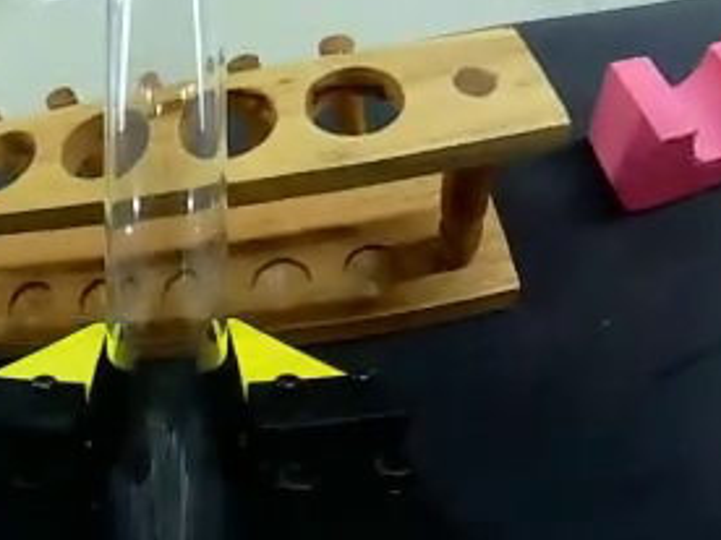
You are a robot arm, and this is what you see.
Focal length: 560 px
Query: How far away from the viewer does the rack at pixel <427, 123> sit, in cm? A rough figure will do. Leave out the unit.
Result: 11
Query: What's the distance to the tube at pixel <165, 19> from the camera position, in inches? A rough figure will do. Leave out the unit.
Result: 3
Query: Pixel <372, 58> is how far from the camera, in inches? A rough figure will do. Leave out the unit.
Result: 5
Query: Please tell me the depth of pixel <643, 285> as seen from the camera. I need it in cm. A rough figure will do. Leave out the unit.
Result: 18
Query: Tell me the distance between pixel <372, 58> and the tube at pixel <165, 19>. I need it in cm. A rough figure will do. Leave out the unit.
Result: 5
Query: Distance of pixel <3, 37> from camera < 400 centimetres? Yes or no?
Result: yes
